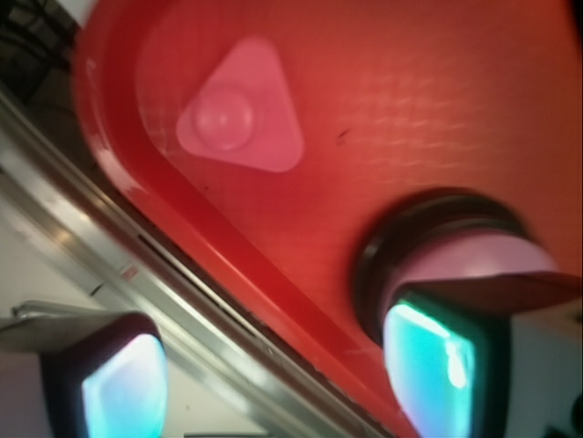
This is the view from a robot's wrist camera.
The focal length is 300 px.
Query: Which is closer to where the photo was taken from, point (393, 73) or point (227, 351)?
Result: Point (393, 73), by the look of it.
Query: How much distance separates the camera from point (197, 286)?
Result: Maybe 134 millimetres.
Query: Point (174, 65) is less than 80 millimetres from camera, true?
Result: Nope
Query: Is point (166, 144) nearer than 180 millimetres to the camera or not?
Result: Yep
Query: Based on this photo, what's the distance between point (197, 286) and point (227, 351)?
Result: I'd say 36 millimetres.
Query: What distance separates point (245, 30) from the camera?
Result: Maybe 116 millimetres.
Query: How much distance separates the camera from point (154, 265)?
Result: About 128 millimetres from the camera.
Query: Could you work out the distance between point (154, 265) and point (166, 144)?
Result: About 52 millimetres apart.
